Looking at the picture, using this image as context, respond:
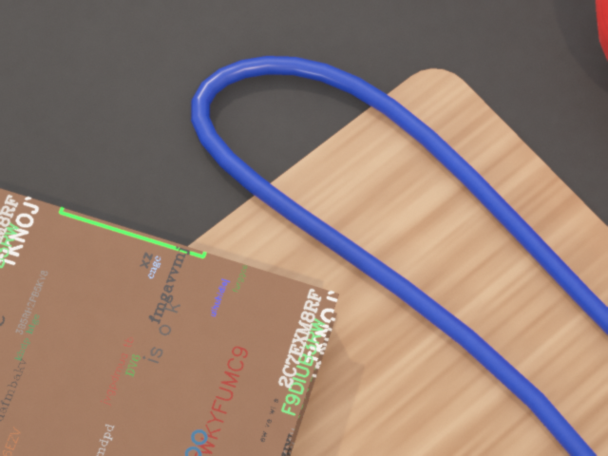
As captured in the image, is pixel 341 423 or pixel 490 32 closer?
pixel 341 423

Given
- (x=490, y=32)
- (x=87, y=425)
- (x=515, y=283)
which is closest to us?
(x=87, y=425)

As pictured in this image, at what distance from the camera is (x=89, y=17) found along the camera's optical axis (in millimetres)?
389

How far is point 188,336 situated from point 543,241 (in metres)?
0.104

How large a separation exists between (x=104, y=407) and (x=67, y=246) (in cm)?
4.5

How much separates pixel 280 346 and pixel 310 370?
0.010m

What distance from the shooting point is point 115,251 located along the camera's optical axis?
13.45 inches

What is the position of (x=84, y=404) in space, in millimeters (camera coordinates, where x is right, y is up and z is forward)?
(-56, -45, 326)

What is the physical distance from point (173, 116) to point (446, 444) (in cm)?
12.5

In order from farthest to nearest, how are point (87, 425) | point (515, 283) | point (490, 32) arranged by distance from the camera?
point (490, 32)
point (515, 283)
point (87, 425)

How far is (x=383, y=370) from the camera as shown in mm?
349

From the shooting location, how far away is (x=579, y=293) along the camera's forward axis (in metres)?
0.352

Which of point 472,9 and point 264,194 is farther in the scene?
point 472,9

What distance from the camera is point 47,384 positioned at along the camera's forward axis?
1.077 feet

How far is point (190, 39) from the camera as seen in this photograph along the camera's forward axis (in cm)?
38.7

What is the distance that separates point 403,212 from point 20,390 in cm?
11.8

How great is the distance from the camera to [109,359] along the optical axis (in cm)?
33.1

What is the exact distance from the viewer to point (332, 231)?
35.8cm

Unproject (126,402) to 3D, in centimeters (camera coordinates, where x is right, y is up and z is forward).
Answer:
(-4.5, -4.5, 32.7)

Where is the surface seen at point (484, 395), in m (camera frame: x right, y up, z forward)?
(0.049, -0.046, 0.347)

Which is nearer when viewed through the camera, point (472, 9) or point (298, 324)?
point (298, 324)

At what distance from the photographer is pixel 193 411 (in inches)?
12.84

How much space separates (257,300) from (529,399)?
78mm
